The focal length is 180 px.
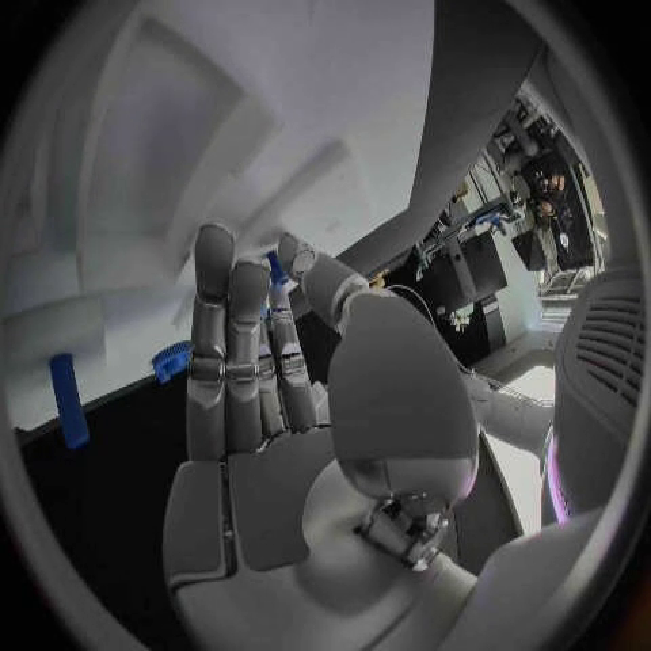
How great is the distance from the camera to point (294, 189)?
8.4 cm

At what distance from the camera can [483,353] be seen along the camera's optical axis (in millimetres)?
2370

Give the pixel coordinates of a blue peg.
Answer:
(64,399)

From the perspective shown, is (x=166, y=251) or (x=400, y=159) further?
(x=400, y=159)

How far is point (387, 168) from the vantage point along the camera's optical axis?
10.5 cm

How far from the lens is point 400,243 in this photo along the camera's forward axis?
433mm

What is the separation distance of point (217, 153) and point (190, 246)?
0.046m

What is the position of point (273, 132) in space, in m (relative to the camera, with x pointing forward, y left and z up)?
(0.051, 0.017, 0.056)

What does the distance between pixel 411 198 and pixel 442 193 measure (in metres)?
0.087

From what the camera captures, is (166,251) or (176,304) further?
(176,304)

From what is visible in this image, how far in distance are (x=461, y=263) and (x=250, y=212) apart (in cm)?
129.1

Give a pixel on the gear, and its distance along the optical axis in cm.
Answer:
(170,358), 17.3 cm

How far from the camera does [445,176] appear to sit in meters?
0.162

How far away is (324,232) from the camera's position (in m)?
0.150

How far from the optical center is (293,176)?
0.076 metres

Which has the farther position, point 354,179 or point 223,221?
point 354,179

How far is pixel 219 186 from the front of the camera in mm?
58

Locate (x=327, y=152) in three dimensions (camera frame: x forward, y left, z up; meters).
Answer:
(0.072, -0.004, 0.065)

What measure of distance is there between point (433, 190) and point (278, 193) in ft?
0.720
